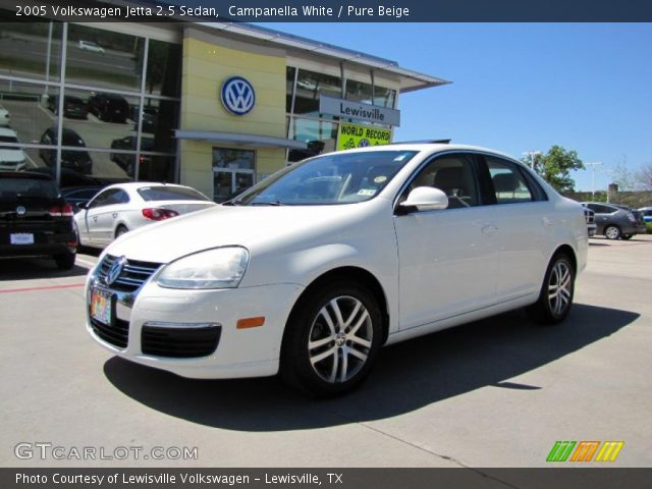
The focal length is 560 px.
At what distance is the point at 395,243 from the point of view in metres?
3.75

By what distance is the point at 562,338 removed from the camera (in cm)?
502

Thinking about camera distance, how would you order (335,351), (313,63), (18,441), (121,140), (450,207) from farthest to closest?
(313,63), (121,140), (450,207), (335,351), (18,441)

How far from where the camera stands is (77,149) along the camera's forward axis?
17.2m

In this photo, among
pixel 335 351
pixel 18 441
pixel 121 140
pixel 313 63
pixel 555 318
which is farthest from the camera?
pixel 313 63

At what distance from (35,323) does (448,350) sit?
12.7 feet

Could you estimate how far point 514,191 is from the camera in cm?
506

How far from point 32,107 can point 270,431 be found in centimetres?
1653

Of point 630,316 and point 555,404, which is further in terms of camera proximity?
point 630,316

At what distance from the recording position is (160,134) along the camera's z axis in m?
19.3

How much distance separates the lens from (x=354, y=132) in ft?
71.0

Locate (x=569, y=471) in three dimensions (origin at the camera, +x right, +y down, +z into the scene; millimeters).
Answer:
(1178, 1095, 2682)

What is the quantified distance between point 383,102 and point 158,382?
926 inches

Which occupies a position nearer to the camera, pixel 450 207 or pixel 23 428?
pixel 23 428

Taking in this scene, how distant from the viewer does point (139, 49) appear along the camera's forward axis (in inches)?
713

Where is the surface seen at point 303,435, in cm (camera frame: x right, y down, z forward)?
(-12, 102, 297)

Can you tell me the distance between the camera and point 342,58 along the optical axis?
22.2 m

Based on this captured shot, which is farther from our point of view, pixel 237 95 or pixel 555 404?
pixel 237 95

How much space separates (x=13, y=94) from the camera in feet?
52.5

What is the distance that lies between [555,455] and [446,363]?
149 cm

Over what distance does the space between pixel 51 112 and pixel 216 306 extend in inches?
643

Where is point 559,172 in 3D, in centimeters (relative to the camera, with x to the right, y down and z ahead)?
(2858, -878, 6788)

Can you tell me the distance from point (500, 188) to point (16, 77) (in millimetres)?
15848
